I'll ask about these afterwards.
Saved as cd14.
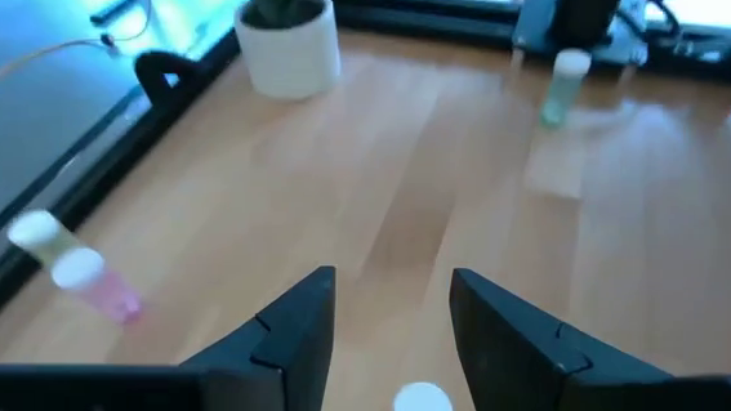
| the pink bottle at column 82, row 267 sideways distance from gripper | left by 7.0 inches |
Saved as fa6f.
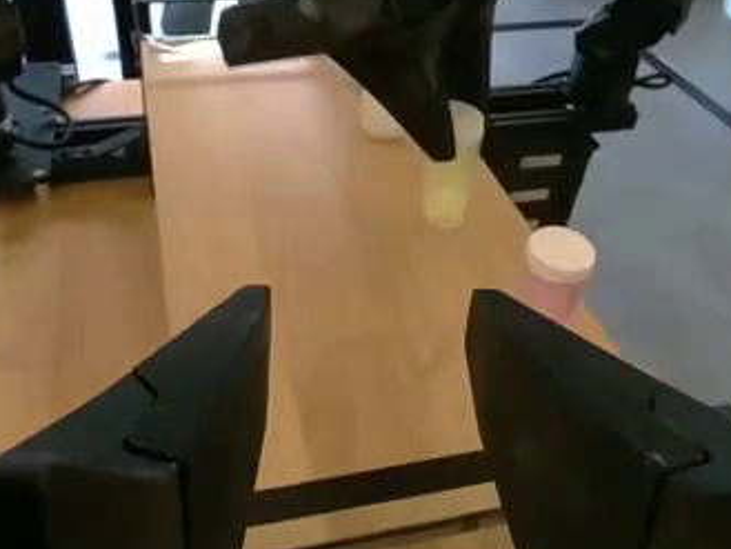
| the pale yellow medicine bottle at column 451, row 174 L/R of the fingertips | right |
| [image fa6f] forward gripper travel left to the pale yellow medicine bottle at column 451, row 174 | 9.5 inches |
